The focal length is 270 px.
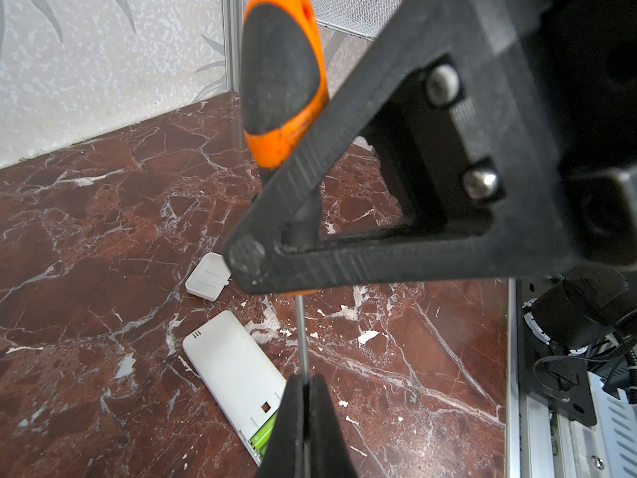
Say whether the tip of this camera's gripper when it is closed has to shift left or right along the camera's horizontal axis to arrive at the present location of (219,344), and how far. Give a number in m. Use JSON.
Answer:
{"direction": "left", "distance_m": 0.092}

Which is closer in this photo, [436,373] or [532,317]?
[436,373]

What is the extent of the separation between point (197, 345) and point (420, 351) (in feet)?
0.782

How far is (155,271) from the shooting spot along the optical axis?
313 mm

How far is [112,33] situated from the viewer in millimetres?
463

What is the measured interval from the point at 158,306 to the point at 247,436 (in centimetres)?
15.8

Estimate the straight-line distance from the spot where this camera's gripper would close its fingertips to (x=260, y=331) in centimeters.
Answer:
20.8

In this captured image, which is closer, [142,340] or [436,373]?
[142,340]

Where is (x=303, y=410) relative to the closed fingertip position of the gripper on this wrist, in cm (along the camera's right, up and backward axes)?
(-0.1, 0.3, 1.4)

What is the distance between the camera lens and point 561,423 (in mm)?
283

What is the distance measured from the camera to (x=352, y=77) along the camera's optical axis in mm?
51

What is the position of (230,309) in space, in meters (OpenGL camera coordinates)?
(-0.100, -0.074, -0.299)

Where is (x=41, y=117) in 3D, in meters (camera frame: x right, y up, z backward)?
(-0.456, 0.186, -0.422)

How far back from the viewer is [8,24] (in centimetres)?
35.5

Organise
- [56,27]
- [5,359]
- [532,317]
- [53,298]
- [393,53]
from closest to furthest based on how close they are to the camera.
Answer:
1. [393,53]
2. [5,359]
3. [53,298]
4. [532,317]
5. [56,27]

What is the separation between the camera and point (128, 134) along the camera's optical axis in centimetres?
48.5

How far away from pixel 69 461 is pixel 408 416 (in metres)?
0.281

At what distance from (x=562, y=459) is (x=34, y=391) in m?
0.477

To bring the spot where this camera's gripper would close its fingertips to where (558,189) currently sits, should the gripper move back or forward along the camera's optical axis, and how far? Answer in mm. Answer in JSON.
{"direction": "back", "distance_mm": 45}

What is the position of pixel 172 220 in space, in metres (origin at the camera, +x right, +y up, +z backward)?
(-0.206, 0.024, -0.369)

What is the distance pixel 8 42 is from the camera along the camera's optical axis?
361mm

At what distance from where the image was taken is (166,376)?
0.244m

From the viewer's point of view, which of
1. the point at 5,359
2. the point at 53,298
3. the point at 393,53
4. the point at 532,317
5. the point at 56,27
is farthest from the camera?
the point at 56,27

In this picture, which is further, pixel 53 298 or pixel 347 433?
pixel 53 298

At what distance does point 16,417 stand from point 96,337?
6.9 cm

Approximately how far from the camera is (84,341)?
0.817 ft

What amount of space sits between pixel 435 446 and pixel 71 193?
528 millimetres
